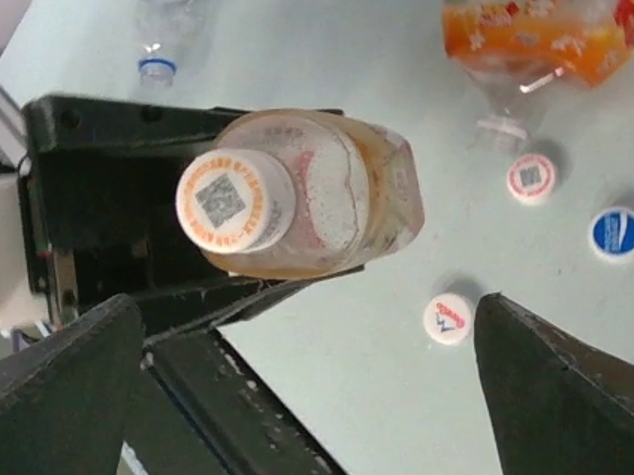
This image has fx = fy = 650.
Prompt: From the camera's view, which side of the printed code seen at (222, 203) should I push, left or right, to slide it away from the cap seen at (618, 230)?
A. left
B. right
Response: B

Prompt: If the printed code seen at (222, 203) and the cap seen at (618, 230) swapped places, would the printed code seen at (222, 203) end up farther left in the picture?
A. yes
B. no
Response: B

